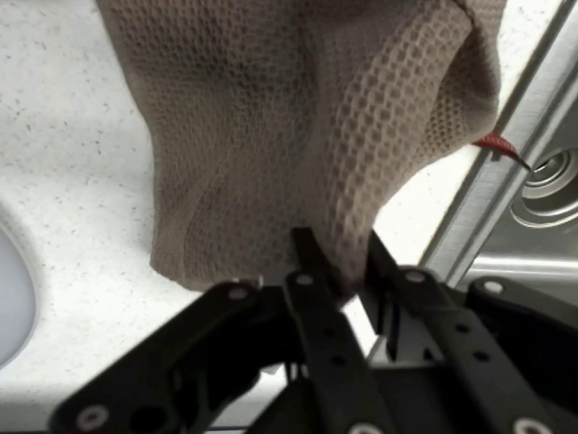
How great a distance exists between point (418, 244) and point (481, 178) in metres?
0.07

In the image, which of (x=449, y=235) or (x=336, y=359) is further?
(x=449, y=235)

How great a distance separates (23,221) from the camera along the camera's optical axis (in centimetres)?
29.0

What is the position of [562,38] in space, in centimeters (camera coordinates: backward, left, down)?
(-28.0, -15.6, -10.3)

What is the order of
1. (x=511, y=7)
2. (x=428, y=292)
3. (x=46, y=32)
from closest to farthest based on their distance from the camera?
(x=428, y=292) < (x=46, y=32) < (x=511, y=7)

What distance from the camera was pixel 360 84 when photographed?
0.14 metres

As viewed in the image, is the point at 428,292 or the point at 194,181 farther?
the point at 194,181

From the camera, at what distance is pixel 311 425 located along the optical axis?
0.08m

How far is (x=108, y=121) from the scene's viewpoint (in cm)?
25.7

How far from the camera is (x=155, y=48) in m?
0.22

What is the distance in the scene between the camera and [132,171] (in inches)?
11.08

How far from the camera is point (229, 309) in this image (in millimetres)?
111

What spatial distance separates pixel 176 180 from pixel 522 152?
236 mm

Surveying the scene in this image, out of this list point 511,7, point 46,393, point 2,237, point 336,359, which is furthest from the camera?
point 46,393

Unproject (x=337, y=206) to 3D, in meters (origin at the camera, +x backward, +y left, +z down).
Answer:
(-0.145, -0.015, -0.003)

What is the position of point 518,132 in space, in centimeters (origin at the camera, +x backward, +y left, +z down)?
(-32.0, -15.0, -5.5)

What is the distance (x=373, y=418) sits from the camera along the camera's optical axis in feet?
0.24

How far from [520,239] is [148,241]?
0.45 metres

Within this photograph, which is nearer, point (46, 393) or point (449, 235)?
point (449, 235)

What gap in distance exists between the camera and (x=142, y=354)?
0.311 ft

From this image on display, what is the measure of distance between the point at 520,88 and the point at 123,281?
0.30m

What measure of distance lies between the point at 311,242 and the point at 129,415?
0.273 feet

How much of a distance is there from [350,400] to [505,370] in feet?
0.10
